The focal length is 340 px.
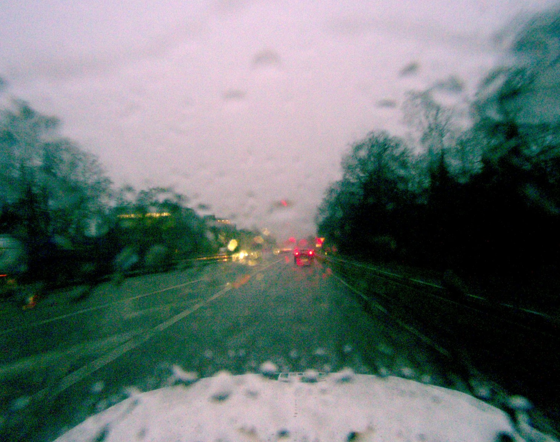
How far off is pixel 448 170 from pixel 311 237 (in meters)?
20.1

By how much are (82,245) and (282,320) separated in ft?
113

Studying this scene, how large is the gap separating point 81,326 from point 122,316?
1125 mm

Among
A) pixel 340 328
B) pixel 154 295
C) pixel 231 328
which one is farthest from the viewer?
pixel 154 295

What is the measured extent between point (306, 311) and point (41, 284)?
16.3 metres

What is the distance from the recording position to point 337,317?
723 cm

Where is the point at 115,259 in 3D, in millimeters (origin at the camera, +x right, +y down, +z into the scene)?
(-19096, 4595, 40071)

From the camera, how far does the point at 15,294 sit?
16656 millimetres

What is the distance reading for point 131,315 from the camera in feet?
27.7

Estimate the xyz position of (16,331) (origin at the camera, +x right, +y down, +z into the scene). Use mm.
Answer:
(-5544, 2322, 7195)

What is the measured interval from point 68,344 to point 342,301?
6439 millimetres

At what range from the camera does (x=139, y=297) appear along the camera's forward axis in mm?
11699

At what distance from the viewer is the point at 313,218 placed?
4804cm

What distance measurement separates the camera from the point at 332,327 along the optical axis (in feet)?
20.4

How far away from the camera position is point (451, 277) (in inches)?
607

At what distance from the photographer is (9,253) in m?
27.0

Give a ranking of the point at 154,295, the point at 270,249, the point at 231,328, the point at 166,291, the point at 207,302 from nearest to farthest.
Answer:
the point at 231,328, the point at 207,302, the point at 154,295, the point at 166,291, the point at 270,249

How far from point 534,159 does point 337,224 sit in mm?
30692

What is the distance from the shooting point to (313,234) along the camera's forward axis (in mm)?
48155

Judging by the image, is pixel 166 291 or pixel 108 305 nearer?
pixel 108 305

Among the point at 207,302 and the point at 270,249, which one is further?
the point at 270,249

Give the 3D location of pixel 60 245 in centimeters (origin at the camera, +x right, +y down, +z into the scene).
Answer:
(-2048, 234, 3236)

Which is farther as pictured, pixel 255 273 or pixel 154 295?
pixel 255 273
